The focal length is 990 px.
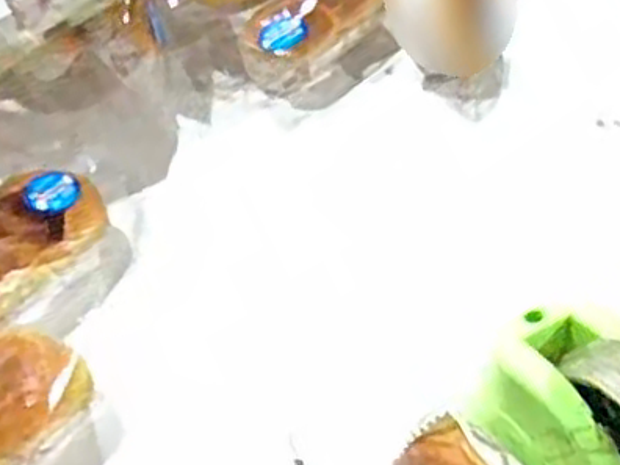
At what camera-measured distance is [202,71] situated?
774 millimetres

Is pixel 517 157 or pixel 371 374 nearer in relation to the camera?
pixel 371 374

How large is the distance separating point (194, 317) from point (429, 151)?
0.228m

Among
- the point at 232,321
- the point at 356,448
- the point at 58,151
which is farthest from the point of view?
the point at 58,151

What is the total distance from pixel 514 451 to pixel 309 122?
335mm

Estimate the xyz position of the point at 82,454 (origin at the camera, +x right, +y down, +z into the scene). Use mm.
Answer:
(-124, 121, 536)

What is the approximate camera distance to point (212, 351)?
0.601 metres

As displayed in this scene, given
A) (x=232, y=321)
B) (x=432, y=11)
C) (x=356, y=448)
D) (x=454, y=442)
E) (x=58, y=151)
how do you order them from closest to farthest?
1. (x=454, y=442)
2. (x=356, y=448)
3. (x=232, y=321)
4. (x=58, y=151)
5. (x=432, y=11)

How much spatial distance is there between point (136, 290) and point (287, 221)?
11.1 cm

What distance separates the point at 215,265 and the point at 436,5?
11.26 inches

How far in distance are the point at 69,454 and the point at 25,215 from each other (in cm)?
15.3

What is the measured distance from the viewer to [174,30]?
29.80 inches

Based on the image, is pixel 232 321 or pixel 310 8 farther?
pixel 310 8

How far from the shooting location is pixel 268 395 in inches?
22.49

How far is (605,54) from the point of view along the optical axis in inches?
31.56

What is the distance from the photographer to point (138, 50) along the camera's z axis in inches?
28.36

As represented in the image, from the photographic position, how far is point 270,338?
1.991ft

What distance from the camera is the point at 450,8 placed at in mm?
781

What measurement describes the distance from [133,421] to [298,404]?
94mm

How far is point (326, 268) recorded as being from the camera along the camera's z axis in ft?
2.116

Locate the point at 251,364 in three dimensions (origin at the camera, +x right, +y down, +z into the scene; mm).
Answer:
(-35, 79, 591)

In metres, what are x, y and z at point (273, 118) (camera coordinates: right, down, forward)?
(-0.027, -0.084, 0.734)

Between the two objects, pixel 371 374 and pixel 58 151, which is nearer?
pixel 371 374
